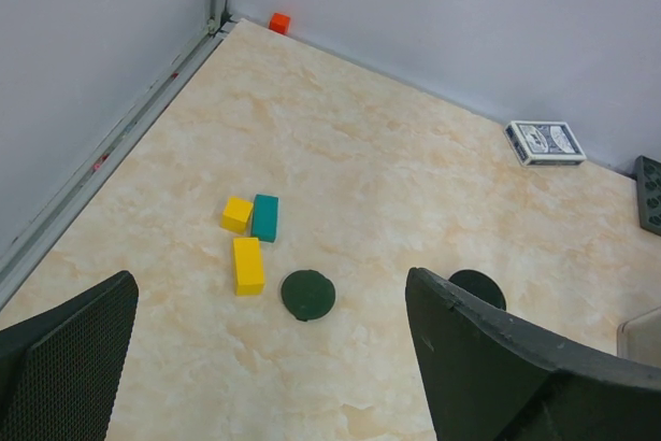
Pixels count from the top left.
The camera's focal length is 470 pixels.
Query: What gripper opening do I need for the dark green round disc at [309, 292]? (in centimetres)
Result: about 5.0 centimetres
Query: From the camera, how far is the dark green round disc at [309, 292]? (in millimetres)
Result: about 450 millimetres
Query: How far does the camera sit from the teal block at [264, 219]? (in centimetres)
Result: about 48.0 centimetres
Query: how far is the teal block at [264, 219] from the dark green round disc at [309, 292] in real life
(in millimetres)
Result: about 87 millimetres
